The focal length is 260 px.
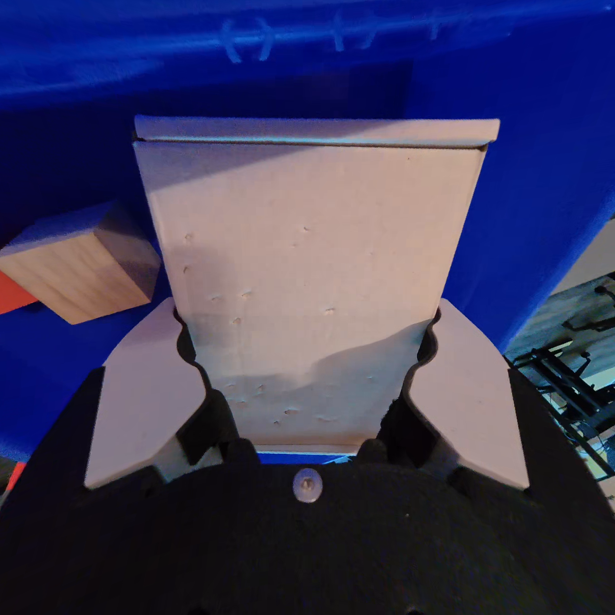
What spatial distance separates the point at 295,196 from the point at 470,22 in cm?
5.8

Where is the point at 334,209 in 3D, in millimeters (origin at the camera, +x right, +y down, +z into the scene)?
(9, -31, 83)

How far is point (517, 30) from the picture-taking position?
0.078 m

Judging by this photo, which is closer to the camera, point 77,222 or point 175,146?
point 175,146

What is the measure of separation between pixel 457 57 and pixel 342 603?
0.163m

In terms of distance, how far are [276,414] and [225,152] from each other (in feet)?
0.380

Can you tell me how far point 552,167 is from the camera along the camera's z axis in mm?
83

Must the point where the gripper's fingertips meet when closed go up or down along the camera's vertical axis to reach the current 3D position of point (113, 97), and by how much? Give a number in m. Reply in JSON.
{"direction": "up", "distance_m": 0.076}

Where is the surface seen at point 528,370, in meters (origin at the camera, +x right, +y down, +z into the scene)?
(2.257, 0.638, 2.629)

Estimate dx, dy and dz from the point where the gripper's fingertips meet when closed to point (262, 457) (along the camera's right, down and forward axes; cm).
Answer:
(-3.2, 11.6, 4.1)

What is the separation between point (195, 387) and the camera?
7.4 centimetres

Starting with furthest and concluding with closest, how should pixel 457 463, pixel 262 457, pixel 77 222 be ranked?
pixel 262 457
pixel 77 222
pixel 457 463

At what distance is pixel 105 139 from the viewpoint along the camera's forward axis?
0.112 metres

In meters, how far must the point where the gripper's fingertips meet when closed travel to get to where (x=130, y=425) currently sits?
0.099

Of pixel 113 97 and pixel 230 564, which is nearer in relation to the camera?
pixel 230 564

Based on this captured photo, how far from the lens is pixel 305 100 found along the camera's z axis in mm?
122

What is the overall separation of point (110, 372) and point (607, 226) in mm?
406

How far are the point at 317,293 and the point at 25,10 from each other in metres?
0.083

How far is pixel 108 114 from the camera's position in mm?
107

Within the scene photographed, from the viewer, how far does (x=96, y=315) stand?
0.124 metres

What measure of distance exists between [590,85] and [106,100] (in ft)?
0.535

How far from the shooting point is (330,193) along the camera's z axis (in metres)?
0.080

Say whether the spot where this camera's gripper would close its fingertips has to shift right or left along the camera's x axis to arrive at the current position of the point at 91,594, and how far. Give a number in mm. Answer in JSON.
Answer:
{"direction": "left", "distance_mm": 31}

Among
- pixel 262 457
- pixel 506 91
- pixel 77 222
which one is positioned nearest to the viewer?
pixel 506 91

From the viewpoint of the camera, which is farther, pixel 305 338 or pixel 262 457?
pixel 262 457

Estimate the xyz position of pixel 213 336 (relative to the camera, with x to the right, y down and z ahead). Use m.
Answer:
(-0.040, 0.012, 0.108)

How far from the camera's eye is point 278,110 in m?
0.121
